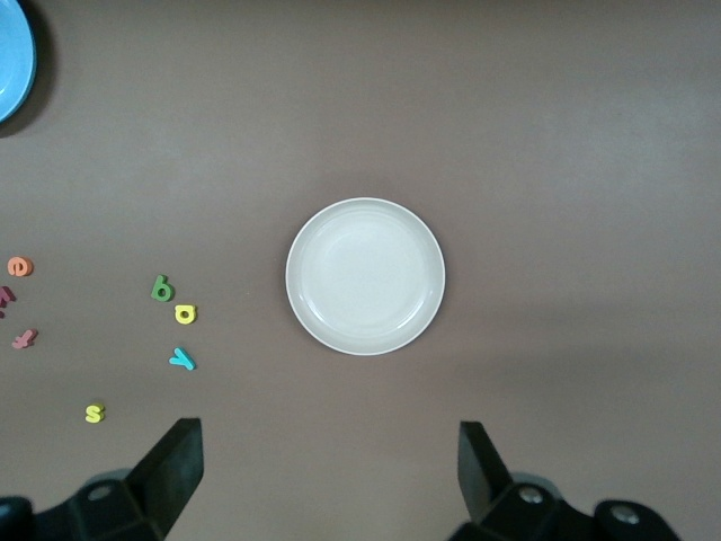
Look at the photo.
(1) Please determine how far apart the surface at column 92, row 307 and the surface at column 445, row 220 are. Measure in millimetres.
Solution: 481 millimetres.
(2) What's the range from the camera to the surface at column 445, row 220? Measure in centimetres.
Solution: 56.0 centimetres.
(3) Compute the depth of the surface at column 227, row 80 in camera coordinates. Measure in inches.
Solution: 21.3 inches.
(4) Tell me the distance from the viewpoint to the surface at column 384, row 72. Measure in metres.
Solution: 0.538 metres.
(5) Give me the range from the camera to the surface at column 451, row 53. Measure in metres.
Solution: 0.534 metres.
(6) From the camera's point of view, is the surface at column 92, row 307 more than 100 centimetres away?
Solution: No.
